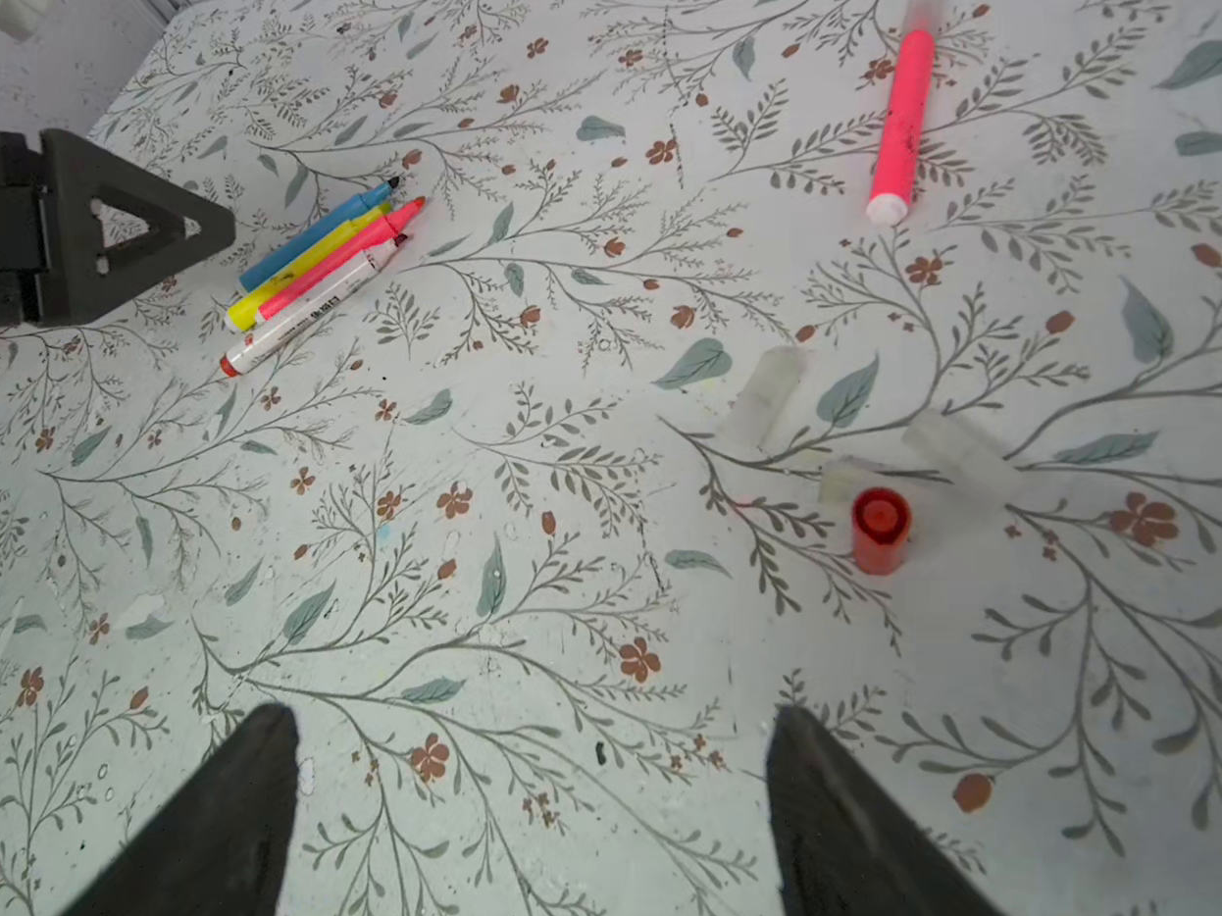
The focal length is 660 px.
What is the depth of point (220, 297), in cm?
44.6
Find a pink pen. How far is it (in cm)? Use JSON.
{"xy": [895, 166], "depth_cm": 27.6}
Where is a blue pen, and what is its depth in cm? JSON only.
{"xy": [373, 198], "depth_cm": 41.5}
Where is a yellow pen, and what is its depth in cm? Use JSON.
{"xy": [241, 313], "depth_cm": 40.7}
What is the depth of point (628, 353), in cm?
30.0
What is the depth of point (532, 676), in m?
0.250
